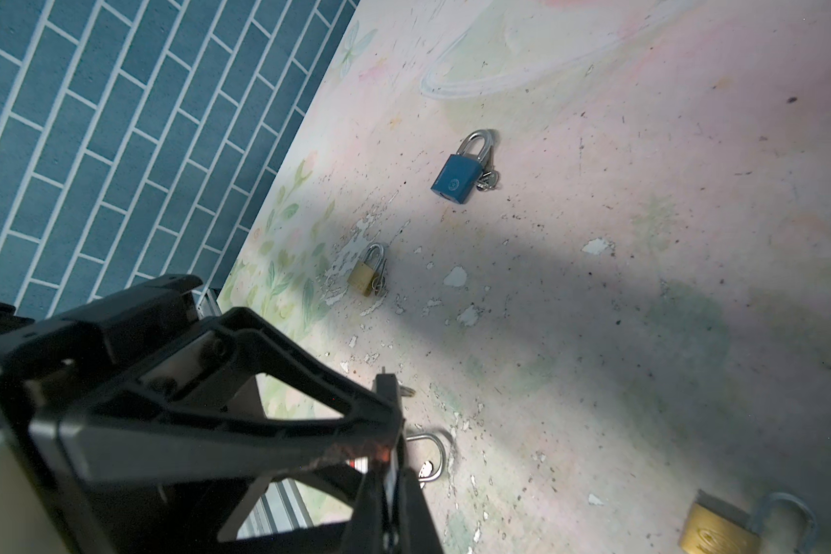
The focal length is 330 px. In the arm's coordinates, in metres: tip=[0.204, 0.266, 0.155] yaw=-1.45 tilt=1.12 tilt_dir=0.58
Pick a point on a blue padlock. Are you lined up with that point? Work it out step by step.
Blue padlock: at (461, 171)
Going straight down, the gripper lands at: (552, 481)
Offset right in the picture: about -0.018 m
Offset up in the picture: about 0.225 m
Picture right, in the arm's axes = (cos(yaw), sin(yaw)) = (cos(-1.45), sin(-1.45)) = (0.121, -0.993)
Picture up, in the arm's axes = (-sin(yaw), cos(yaw)) = (0.993, 0.121)
Move = offset right * picture right + offset up * picture up = -0.018 * (0.121, -0.993) + 0.225 * (0.993, 0.121) = (0.221, 0.045) m
Goal = tip + move = (0.204, 0.266) + (0.221, 0.045) = (0.425, 0.311) m
Length of the move = sqrt(0.221^2 + 0.045^2) = 0.226 m
Lined up (within 0.02 m)? 0.226 >= 0.02, so no
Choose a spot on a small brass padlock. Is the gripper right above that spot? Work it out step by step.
Small brass padlock: at (367, 279)
Going straight down, the gripper lands at: (552, 481)
Offset right in the picture: about -0.138 m
Offset up in the picture: about 0.172 m
Picture right, in the arm's axes = (cos(yaw), sin(yaw)) = (cos(-1.45), sin(-1.45)) = (0.121, -0.993)
Picture up, in the arm's axes = (-sin(yaw), cos(yaw)) = (0.993, 0.121)
Move = offset right * picture right + offset up * picture up = -0.138 * (0.121, -0.993) + 0.172 * (0.993, 0.121) = (0.154, 0.158) m
Goal = tip + move = (0.204, 0.266) + (0.154, 0.158) = (0.358, 0.424) m
Length of the move = sqrt(0.154^2 + 0.158^2) = 0.221 m
Lined up (within 0.02 m)? 0.221 >= 0.02, so no
